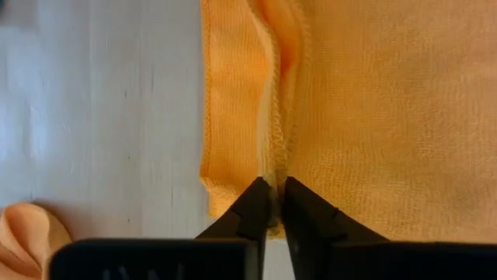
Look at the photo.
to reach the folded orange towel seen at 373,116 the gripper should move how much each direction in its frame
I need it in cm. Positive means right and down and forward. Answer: [+5.3, -2.4, +2.9]
